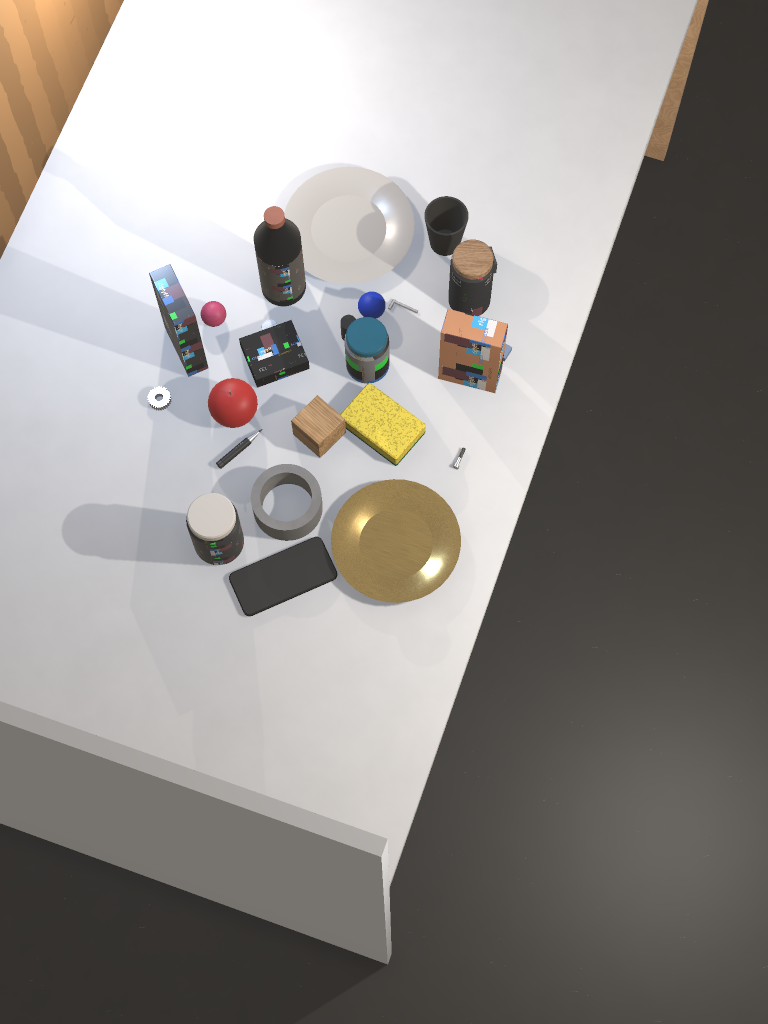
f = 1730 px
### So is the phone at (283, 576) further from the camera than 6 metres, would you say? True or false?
false

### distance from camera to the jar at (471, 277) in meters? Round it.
2.5

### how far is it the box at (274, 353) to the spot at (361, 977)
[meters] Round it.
1.1

